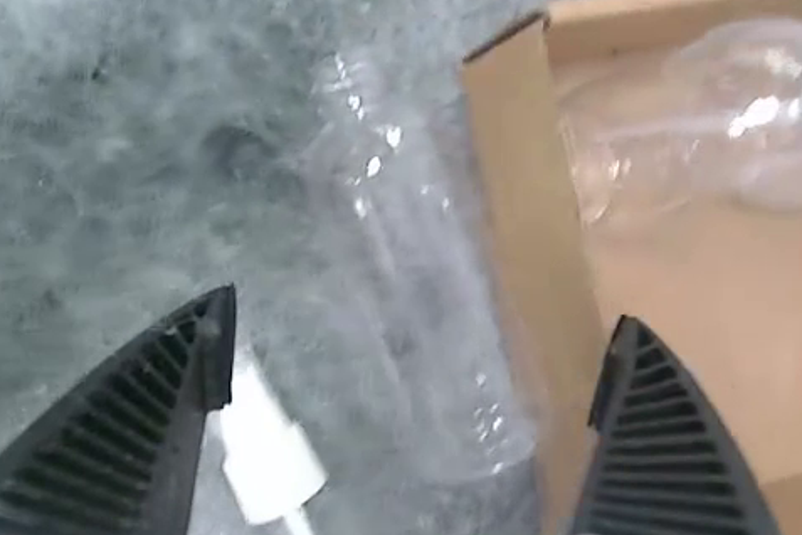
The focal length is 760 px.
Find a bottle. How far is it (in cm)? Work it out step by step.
Location: (732, 116)
Edge pixels: (695, 42), (711, 195)
Span in the image = sqrt((711 - 695)**2 + (195 - 42)**2) = 154 px
Actual span ~ 4.9 cm
Distance from the camera = focal length * actual span / span in the image = 760 * 4.9 / 154 = 24.2 cm
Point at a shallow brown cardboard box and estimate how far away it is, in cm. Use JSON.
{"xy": [735, 285], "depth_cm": 24.4}
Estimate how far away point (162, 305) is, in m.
0.207
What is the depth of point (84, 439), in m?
0.095
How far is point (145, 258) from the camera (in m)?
0.207
